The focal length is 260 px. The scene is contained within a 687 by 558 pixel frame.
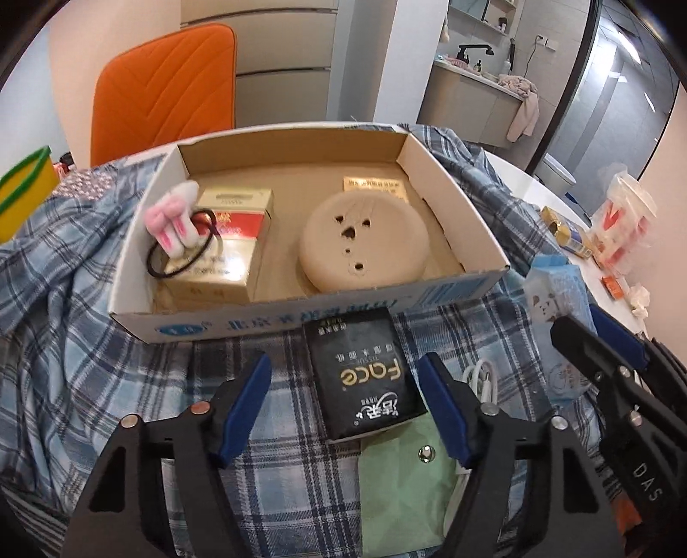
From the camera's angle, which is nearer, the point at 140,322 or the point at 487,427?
the point at 487,427

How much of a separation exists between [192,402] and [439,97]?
146.3 cm

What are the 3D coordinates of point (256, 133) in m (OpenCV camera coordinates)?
(-0.080, -0.144, 0.209)

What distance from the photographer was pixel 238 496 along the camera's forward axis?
9.2 centimetres

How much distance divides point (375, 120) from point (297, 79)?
44.3 cm

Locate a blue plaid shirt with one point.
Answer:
(65, 326)

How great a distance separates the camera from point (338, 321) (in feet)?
0.446

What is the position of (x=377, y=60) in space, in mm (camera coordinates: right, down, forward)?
(155, -975, 819)

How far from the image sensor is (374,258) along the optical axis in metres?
0.155

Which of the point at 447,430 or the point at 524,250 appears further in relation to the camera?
the point at 524,250

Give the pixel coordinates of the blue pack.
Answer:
(571, 289)

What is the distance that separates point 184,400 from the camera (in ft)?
0.370

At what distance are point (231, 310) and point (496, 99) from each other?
164.1 cm

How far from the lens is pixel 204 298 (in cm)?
14.7

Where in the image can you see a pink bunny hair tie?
(174,221)

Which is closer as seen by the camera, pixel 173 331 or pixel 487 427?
pixel 487 427

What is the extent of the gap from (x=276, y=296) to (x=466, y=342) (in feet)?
0.418

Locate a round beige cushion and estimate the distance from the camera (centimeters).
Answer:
(365, 238), 16.1 centimeters

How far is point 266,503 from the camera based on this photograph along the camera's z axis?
94 mm

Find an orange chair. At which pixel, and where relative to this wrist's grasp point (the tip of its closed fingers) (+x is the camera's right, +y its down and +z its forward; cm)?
(168, 90), offset (-27.6, -34.6, 13.1)

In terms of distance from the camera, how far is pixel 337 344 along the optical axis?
0.421ft

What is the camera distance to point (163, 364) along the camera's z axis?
0.122 m

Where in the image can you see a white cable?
(483,378)
